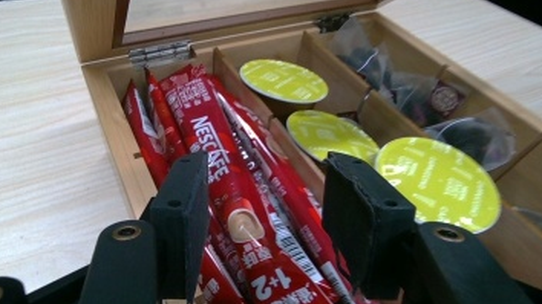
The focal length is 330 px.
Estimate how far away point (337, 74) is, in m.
0.216
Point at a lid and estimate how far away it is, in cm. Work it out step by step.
Position in the image: (432, 173)
Edges: (404, 137), (480, 231)
Apparent size = sqrt((480 - 404)^2 + (231 - 137)^2) = 121 px
True size: about 5.2 cm
Depth = focal length * true size / apparent size = 330 * 5.2 / 121 = 14.2 cm
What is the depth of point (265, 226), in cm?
12.8
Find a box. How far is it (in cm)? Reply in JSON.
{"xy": [273, 31], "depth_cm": 22.4}
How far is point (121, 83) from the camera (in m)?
0.192
